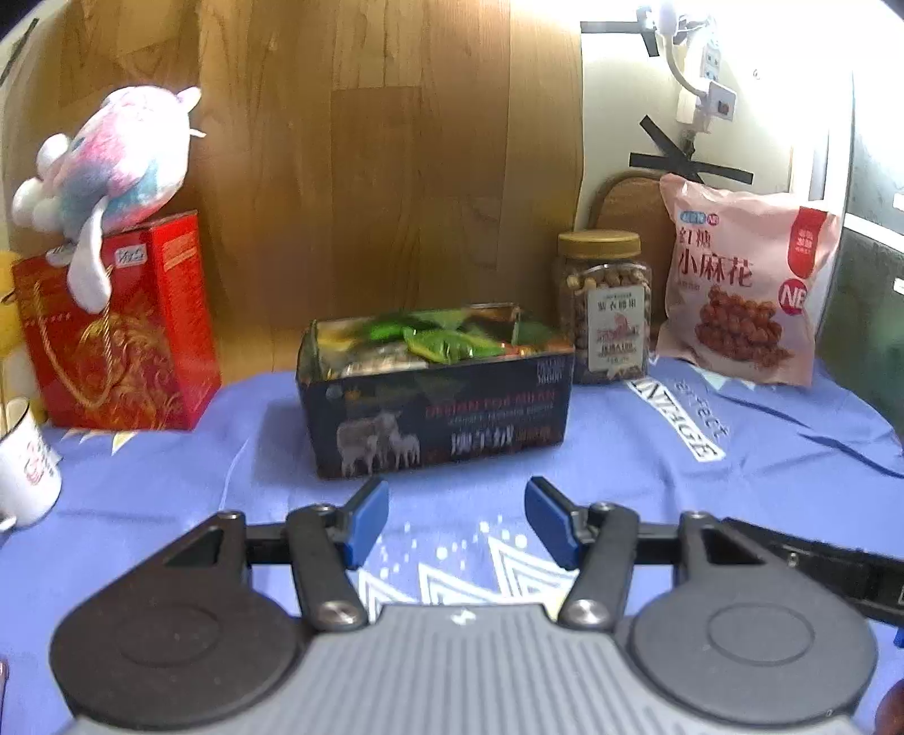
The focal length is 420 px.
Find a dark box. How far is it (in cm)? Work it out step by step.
Location: (409, 417)
Edge pixels: (303, 402), (571, 375)
Size in the image = sqrt((571 - 303)^2 + (402 - 375)^2) = 269 px
True size: about 19.1 cm
Depth = focal length * true size / size in the image = 420 * 19.1 / 269 = 29.8 cm
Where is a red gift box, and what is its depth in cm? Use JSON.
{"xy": [136, 363], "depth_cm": 29.5}
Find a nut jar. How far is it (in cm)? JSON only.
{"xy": [600, 276], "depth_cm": 37.8}
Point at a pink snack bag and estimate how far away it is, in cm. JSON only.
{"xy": [748, 259], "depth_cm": 36.2}
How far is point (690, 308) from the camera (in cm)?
43.0
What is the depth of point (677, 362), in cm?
44.1
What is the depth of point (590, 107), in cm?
36.9
